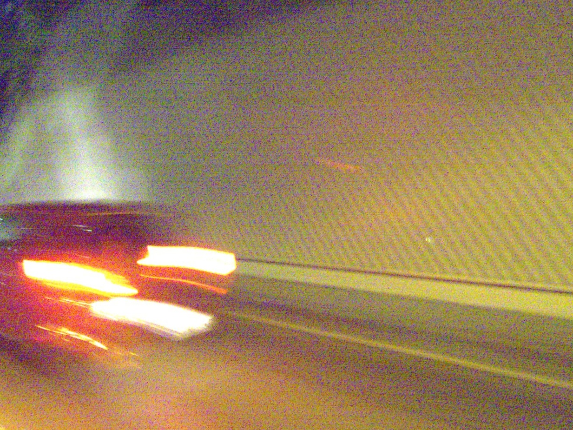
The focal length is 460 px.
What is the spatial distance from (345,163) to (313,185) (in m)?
0.54

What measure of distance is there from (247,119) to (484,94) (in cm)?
332

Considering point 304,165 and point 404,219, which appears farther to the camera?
point 304,165

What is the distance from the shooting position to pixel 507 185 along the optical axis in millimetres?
5251

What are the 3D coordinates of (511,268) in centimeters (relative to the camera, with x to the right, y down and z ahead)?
(235, 54, 525)

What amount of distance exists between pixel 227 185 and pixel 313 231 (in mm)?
1785

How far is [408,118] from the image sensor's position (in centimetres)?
572

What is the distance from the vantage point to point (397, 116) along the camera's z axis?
5843 millimetres

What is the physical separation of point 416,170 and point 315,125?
1.52 m

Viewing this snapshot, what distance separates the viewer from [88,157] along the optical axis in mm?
9802

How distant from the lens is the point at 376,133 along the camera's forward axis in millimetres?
5969

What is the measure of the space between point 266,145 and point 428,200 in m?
2.51

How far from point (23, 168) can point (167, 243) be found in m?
9.37

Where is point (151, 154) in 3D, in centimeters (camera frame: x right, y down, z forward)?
(-256, -112, 853)

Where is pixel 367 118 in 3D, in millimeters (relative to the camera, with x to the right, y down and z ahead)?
(1017, -1199, 6008)

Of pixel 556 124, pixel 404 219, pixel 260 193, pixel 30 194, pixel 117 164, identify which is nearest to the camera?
pixel 556 124

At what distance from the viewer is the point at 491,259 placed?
211 inches

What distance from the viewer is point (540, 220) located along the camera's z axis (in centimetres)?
506

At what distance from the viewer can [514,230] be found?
522 centimetres

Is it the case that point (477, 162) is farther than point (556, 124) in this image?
Yes

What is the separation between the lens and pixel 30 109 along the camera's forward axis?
1141cm

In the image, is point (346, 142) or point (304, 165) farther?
point (304, 165)

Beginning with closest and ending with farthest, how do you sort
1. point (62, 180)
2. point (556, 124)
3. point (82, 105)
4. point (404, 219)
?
point (556, 124) → point (404, 219) → point (82, 105) → point (62, 180)
